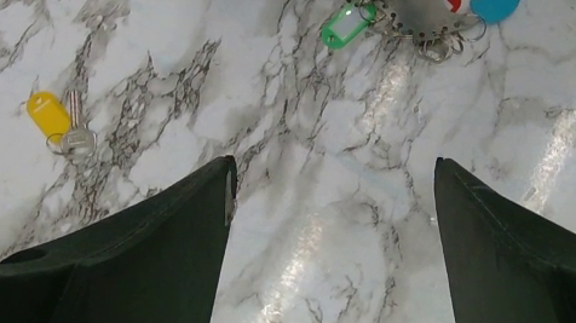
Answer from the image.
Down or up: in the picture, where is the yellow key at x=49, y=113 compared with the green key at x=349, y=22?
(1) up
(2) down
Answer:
2
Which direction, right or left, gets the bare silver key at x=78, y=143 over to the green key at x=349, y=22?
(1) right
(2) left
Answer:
1
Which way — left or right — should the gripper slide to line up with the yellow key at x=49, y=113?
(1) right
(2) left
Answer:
2
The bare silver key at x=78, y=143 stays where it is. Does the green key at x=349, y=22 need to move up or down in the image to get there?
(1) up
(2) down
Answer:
2
